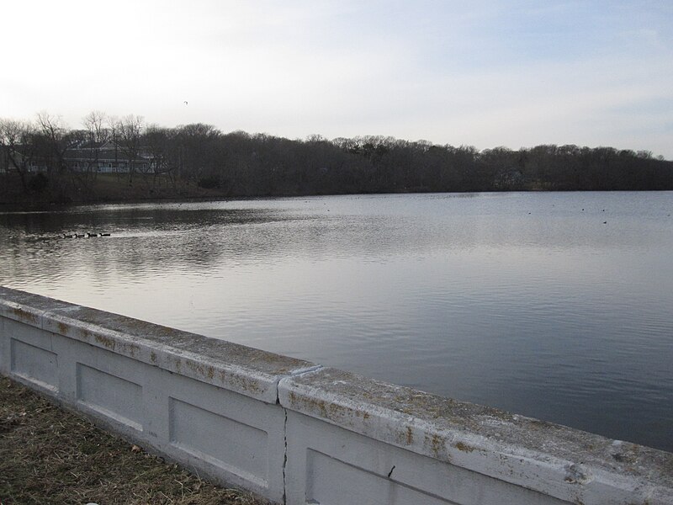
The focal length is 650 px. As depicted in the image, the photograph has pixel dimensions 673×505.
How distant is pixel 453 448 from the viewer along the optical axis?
9.01 ft

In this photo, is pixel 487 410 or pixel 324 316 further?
pixel 324 316

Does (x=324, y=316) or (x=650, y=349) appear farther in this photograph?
(x=324, y=316)

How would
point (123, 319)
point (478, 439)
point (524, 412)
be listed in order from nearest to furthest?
1. point (478, 439)
2. point (123, 319)
3. point (524, 412)

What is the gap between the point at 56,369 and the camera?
17.3ft

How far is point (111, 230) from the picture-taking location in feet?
147

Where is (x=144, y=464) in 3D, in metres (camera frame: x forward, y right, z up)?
(4.29, -1.28, -1.41)

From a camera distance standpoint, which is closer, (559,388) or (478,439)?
(478,439)

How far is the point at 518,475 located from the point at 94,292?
62.8 feet

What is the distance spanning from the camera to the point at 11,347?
587cm

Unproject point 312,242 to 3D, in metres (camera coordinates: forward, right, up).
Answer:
(34.50, -1.28, 0.52)

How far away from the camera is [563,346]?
12672 millimetres

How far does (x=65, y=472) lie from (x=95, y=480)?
25 centimetres

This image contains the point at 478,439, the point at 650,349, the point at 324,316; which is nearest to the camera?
the point at 478,439

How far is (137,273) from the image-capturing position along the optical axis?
23906 mm

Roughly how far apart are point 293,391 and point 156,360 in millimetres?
1165

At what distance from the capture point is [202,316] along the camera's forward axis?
16125mm

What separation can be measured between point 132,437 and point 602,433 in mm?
6617

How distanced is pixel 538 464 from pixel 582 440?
33 cm

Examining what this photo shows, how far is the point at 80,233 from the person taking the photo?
41344 mm

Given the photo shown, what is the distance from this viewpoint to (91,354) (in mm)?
4742

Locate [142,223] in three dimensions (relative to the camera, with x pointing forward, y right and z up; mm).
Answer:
(51531, -15460, 2314)

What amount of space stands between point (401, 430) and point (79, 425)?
302cm
